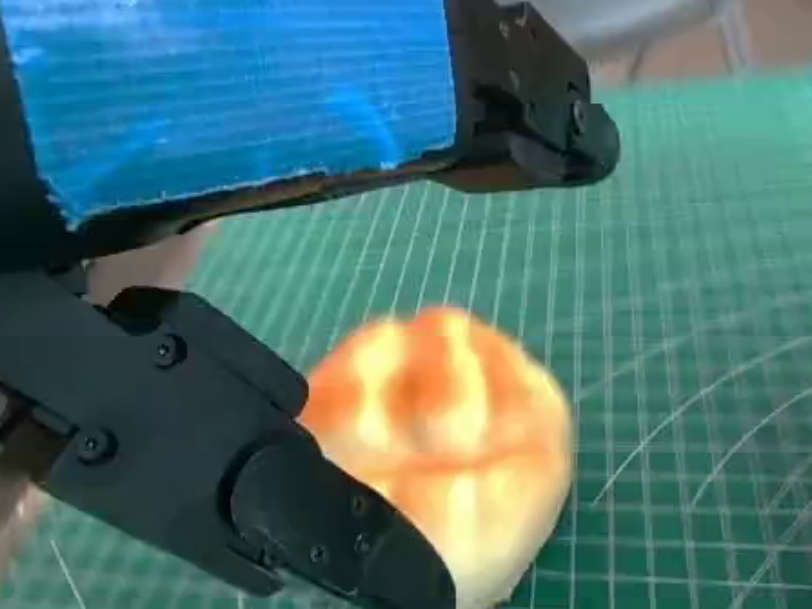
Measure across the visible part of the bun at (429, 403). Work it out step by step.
Actual size ≈ 7.1 cm
Endpoints: (365, 323), (542, 545)
Size in the image = sqrt((542 - 365)^2 + (545 - 323)^2) = 284 px
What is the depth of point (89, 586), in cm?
19.7
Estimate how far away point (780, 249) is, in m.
0.245
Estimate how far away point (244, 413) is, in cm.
8.8
